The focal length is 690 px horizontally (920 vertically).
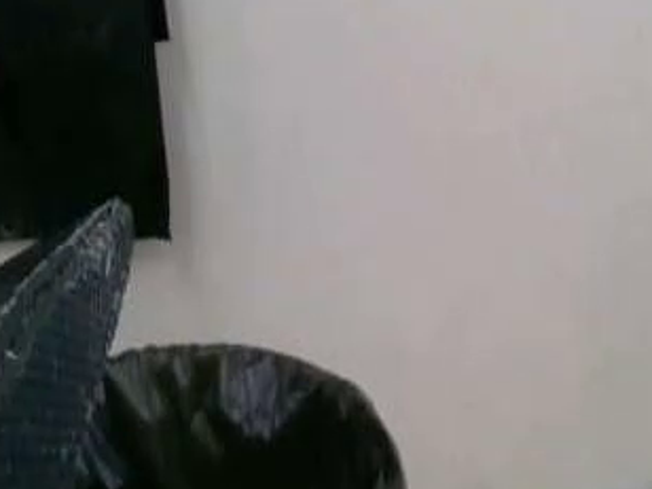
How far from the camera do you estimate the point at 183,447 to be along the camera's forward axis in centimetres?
43.6

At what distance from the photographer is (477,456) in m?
0.61

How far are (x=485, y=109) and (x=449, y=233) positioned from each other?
8.1 centimetres

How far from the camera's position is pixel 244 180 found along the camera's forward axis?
0.54 m

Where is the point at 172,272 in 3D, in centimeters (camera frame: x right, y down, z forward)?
(-12.6, 1.6, 56.3)

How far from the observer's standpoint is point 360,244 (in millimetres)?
557

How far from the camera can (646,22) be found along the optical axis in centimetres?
50.9

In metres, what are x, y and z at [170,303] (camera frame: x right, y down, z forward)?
(-0.129, 0.036, 0.570)

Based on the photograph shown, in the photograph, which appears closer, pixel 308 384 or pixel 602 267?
pixel 308 384

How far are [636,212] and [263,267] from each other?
30.4 cm

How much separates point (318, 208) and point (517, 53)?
0.580 feet

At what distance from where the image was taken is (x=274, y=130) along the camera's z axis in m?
0.53

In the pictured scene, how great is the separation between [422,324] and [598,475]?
202 millimetres

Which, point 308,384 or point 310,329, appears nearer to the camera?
point 308,384

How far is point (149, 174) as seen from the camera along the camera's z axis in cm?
51.6

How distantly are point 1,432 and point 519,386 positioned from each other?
56.0 centimetres

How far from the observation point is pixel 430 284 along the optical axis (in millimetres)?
568

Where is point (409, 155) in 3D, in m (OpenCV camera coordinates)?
(0.064, -0.052, 0.537)

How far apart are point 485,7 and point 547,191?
0.403ft

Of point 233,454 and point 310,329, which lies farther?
point 310,329

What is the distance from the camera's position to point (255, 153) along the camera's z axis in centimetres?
53.5
